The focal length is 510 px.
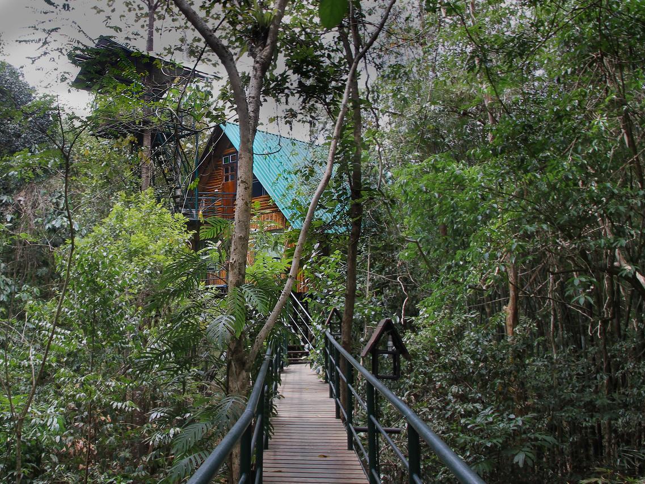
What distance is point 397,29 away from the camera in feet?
23.7

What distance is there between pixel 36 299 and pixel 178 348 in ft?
21.8

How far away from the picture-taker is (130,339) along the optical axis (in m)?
6.29

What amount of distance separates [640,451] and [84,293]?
6.40 meters

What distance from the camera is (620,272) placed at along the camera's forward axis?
186 inches

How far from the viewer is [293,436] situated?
182 inches

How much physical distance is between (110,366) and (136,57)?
4.20 metres

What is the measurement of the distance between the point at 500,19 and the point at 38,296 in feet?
28.8

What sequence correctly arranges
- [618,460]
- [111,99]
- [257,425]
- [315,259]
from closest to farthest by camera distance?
1. [257,425]
2. [111,99]
3. [618,460]
4. [315,259]

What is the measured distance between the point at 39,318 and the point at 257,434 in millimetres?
5152

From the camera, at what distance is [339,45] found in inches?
211

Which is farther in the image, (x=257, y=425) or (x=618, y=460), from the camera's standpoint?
(x=618, y=460)

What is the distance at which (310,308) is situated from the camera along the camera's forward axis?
8.76 metres

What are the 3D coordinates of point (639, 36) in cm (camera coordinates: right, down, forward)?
(281, -182, 450)

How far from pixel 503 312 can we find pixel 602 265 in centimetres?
157

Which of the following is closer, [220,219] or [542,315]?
[220,219]

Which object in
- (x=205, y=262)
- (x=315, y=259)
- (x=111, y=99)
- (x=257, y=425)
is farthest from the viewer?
(x=315, y=259)

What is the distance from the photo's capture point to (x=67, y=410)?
5866 millimetres

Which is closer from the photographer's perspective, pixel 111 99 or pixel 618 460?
pixel 111 99

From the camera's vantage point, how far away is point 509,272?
746cm

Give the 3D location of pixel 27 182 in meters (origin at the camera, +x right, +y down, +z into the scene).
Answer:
(-6.04, -1.21, 10.29)

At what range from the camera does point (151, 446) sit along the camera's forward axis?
21.4ft

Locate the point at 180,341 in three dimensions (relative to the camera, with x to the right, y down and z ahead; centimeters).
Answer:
(-90, 63, 319)
